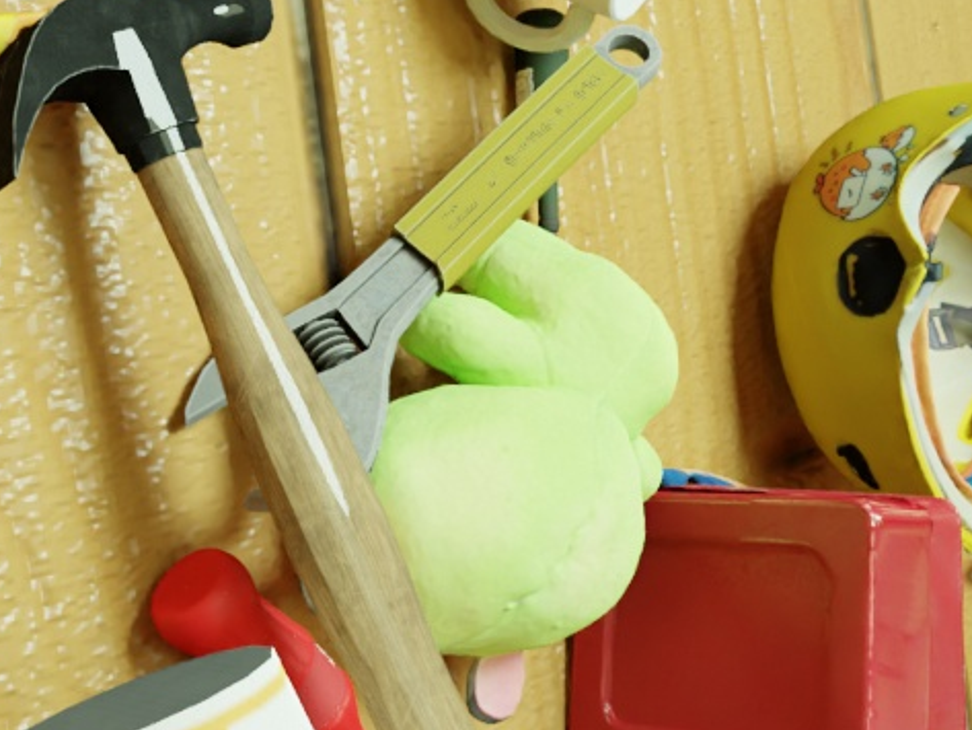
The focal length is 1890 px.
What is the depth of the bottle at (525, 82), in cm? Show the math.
Edges: (541, 7), (541, 227)
True size ≈ 9.8 cm
Size in pixels = 227 − 7 = 220 px
Distance from the camera = focal length × true size ÷ size in pixels = 1890 × 9.8 ÷ 220 = 84.2 cm
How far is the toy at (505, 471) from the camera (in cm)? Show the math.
Edges: (587, 252), (470, 710)
True size ≈ 18.7 cm
Size in pixels = √((587 − 470)² + (710 − 252)²) = 473 px
Distance from the camera = focal length × true size ÷ size in pixels = 1890 × 18.7 ÷ 473 = 74.7 cm
